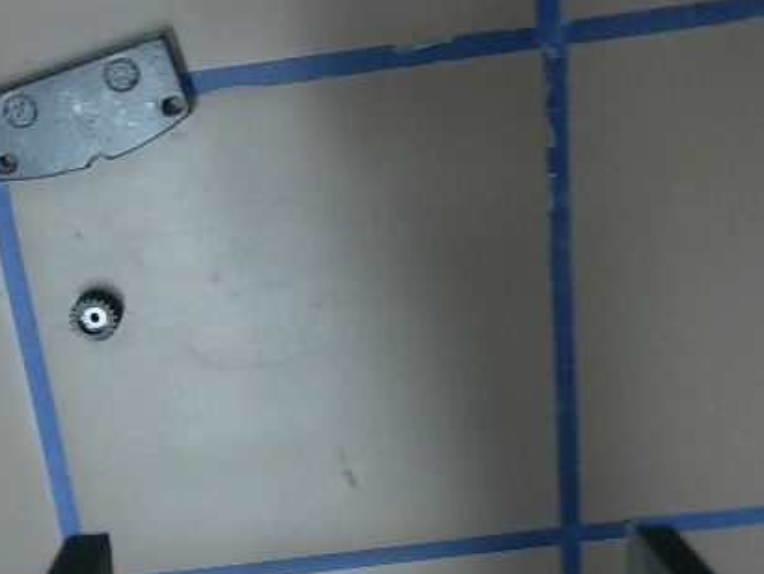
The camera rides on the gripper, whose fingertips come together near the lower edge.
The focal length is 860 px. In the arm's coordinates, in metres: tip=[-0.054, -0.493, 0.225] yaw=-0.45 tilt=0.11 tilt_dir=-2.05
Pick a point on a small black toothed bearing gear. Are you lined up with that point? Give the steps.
Small black toothed bearing gear: at (95, 315)
Where the gripper would land: (329, 255)
Offset right in the image ~ -0.105 m
Offset up in the image ~ -0.025 m
Image right, in the arm's axes = (cos(yaw), sin(yaw)) = (cos(-0.45), sin(-0.45)) = (0.900, -0.435)
Image up, in the arm's axes = (-sin(yaw), cos(yaw)) = (0.435, 0.900)
Move = offset right * image right + offset up * image up = -0.105 * (0.900, -0.435) + (-0.025) * (0.435, 0.900) = (-0.105, 0.023) m
New position = tip + move = (-0.054, -0.493) + (-0.105, 0.023) = (-0.159, -0.470) m
Distance to move = sqrt((-0.105)**2 + 0.023**2) = 0.107 m
Lined up (within 0.02 m)? 0.107 >= 0.02, so no
